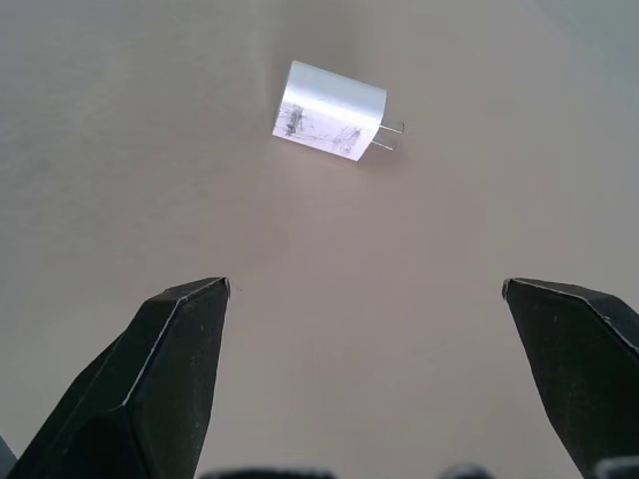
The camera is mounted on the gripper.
Question: Of the charger @ 327,109 and the surface at 134,461, which one is farther from the camera?
Answer: The charger @ 327,109 is further.

Question: need distance the surface at 9,180 to the charger @ 327,109
Answer: Close to 14.3 centimetres.

Question: For this image, determine the depth of the surface at 545,364.
Answer: Looks like 8.6 centimetres.

Question: what depth is the surface at 205,324 at
Answer: Roughly 8.8 centimetres from the viewpoint.

Question: what depth is the surface at 352,185 at
Answer: Estimated at 24.5 centimetres.

Question: Which one is deeper in the image, the surface at 9,180 or the surface at 237,120?
Answer: It's the surface at 237,120.

